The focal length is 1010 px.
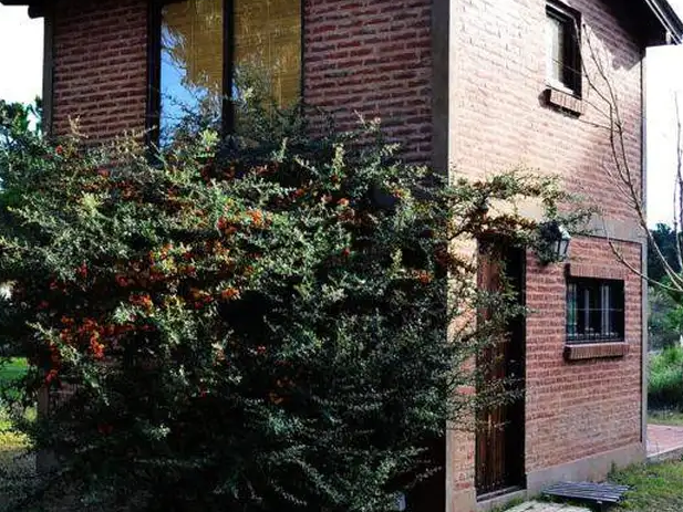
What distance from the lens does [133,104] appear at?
30.8ft

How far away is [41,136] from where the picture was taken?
750 cm

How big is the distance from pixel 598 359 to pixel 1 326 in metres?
6.34

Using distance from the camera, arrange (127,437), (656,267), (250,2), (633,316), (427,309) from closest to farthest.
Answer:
(127,437), (427,309), (250,2), (633,316), (656,267)

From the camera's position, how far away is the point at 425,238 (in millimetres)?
7156

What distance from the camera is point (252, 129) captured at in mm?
8092

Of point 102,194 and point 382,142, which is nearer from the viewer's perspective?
point 102,194

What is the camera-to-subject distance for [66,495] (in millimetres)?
8756

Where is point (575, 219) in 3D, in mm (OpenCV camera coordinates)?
(1773, -278, 7893)

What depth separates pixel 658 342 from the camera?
2481 centimetres

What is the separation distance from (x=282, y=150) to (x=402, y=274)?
1256 mm

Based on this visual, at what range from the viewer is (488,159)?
8444 mm

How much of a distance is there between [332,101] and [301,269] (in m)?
2.58

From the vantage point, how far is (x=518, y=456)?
895 cm

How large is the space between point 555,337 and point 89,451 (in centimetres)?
498

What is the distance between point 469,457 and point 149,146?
11.7 feet

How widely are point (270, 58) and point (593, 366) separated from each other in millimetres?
4459

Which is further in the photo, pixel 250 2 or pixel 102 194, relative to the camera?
pixel 250 2

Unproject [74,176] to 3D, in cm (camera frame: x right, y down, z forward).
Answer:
(-180, -54, 675)

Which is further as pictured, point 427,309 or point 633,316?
point 633,316

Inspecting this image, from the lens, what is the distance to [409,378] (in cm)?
644

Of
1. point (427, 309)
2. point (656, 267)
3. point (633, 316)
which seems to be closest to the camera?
point (427, 309)

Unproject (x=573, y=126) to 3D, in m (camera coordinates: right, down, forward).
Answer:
(2.26, -1.26, 10.12)
